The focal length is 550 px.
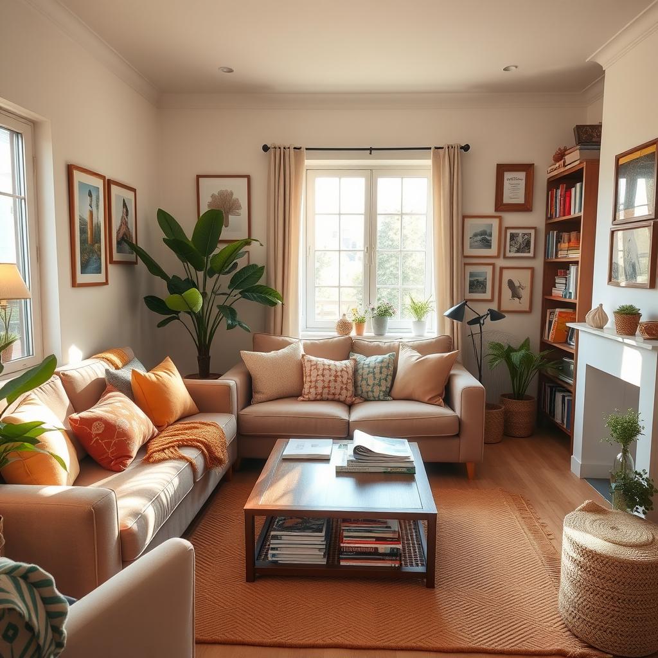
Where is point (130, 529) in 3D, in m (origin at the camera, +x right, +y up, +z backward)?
(-0.74, -0.75, -2.06)

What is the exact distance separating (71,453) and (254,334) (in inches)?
86.9

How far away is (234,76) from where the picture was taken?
4.16 meters

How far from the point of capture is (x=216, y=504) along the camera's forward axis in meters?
3.25

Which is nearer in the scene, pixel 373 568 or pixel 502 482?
pixel 373 568

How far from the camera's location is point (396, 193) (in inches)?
191

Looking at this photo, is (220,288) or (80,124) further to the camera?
(220,288)

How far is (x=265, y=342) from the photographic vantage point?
434 centimetres

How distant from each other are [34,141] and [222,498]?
7.60ft

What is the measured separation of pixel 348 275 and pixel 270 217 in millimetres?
863

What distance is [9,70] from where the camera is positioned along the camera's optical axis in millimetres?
2672

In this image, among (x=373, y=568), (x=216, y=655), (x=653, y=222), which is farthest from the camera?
(x=653, y=222)

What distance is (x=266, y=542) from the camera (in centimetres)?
265

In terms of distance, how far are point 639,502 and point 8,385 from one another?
8.13ft

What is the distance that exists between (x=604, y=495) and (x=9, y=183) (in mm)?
3842

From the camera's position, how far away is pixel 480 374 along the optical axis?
4523 millimetres

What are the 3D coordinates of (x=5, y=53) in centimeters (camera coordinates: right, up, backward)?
(-155, 132, -263)

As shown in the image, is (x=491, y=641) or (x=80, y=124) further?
(x=80, y=124)

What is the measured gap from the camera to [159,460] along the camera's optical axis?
105 inches

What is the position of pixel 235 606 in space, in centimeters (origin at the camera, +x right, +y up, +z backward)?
(-39, -115, -227)

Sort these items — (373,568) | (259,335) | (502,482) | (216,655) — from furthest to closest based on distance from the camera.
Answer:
(259,335), (502,482), (373,568), (216,655)

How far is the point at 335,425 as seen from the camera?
11.8 feet

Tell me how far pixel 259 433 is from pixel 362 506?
4.76ft
